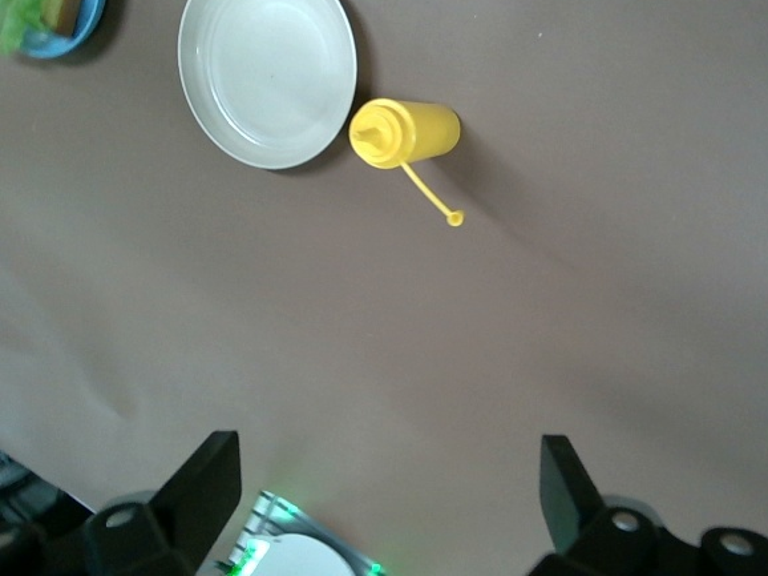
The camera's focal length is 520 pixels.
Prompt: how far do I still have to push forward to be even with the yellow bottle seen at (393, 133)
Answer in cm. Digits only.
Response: 19.2

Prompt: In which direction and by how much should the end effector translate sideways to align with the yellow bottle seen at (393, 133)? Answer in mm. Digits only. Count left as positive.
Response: +10

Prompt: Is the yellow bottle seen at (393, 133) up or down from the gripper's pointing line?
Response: up

